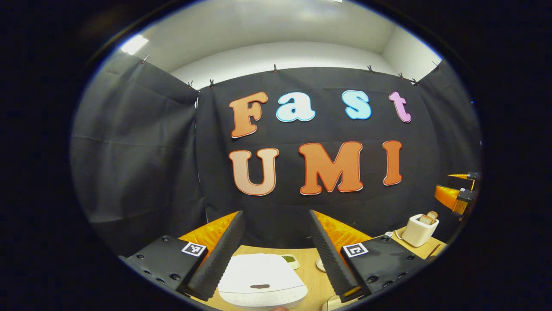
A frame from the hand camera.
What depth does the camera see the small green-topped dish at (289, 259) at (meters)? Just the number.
0.519
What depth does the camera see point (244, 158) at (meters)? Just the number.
0.837
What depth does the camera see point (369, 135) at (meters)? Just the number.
0.636
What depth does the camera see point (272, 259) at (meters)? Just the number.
0.375
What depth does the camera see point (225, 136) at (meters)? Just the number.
0.890
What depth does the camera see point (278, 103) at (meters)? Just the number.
0.809
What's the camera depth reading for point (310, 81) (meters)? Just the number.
0.777
